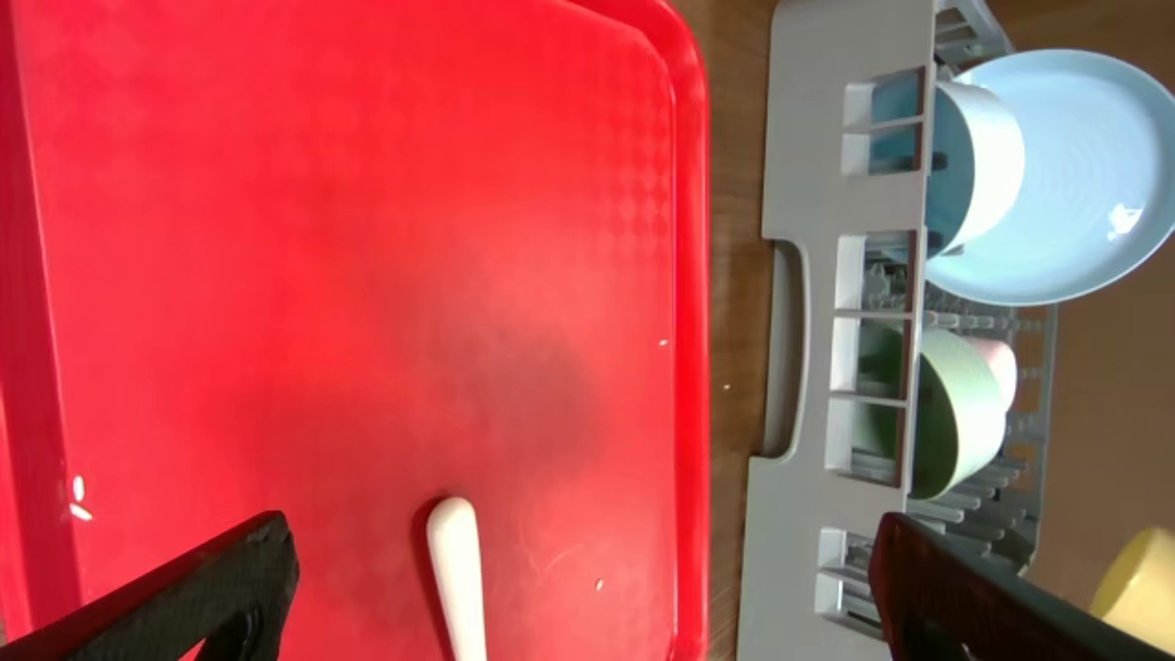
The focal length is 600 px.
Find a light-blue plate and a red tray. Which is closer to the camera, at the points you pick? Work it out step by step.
Light-blue plate: at (1087, 223), depth ≈ 42.2 cm
Red tray: at (353, 199), depth ≈ 21.5 cm
Depths: 21.5 < 42.2
Answer: red tray
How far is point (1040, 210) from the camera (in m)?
0.438
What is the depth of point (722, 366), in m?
0.390
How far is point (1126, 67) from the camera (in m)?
0.401
